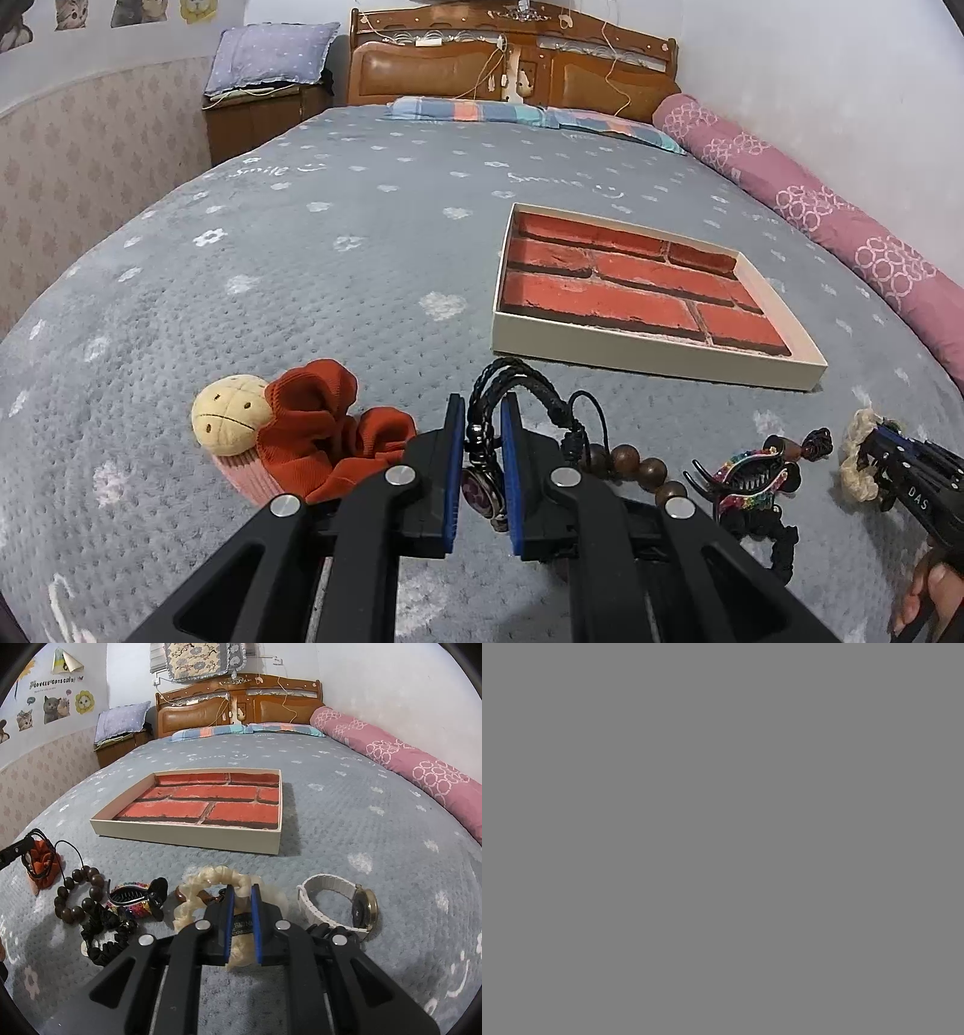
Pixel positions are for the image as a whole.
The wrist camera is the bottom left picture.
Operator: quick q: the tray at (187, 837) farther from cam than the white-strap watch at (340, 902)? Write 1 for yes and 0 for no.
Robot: 1
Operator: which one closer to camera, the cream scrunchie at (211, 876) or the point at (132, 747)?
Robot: The cream scrunchie at (211, 876) is closer.
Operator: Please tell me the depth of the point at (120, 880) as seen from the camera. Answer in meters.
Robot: It's 0.195 m away.
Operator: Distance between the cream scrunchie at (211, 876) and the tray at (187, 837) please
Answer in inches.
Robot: That's roughly 5.1 in.
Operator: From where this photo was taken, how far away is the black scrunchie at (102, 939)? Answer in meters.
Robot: I'd estimate 0.130 m.
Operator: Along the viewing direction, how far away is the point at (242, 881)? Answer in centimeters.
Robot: It's about 11.7 cm away.
